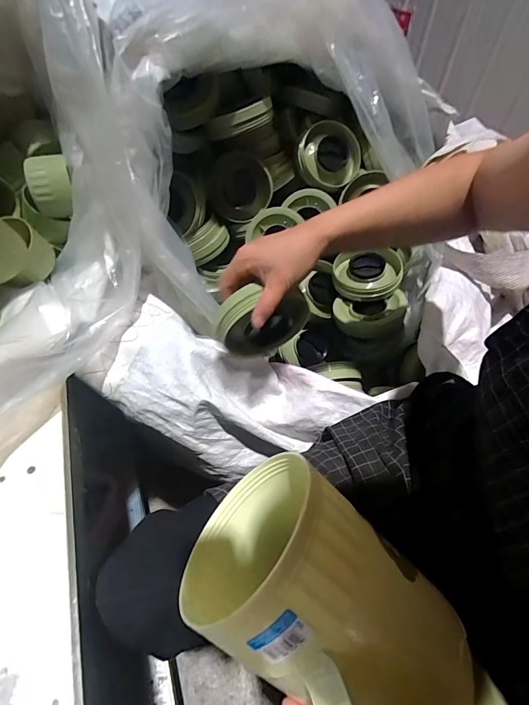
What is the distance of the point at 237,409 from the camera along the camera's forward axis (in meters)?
0.530

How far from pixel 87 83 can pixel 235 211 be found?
0.347 meters

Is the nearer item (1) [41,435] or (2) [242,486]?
(2) [242,486]

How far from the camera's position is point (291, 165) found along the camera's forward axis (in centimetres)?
74.3

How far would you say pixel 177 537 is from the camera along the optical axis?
1.210 feet

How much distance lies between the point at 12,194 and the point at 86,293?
25.3 centimetres

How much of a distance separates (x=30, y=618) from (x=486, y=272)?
2.677ft

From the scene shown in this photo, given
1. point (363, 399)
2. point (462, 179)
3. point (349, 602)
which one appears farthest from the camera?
point (363, 399)

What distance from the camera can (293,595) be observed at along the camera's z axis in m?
0.206

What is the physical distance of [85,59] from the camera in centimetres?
44.3

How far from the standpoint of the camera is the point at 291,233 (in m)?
0.424

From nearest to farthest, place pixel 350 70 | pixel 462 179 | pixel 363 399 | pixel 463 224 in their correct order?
pixel 462 179 < pixel 463 224 < pixel 363 399 < pixel 350 70

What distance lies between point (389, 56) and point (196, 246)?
56.6 centimetres

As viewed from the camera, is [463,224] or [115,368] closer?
[463,224]

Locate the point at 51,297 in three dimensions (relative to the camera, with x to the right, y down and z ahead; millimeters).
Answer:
(-329, -84, 548)

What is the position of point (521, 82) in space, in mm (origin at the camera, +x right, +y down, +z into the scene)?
(1077, -1132, 1487)

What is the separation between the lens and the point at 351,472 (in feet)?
1.319

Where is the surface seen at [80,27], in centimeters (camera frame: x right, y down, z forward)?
(-23.6, -41.6, 45.4)

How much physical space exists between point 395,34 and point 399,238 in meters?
0.603

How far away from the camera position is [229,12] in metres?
0.511

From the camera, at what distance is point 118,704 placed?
62.8cm

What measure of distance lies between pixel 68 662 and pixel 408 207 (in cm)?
57.0

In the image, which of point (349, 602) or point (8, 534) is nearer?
point (349, 602)
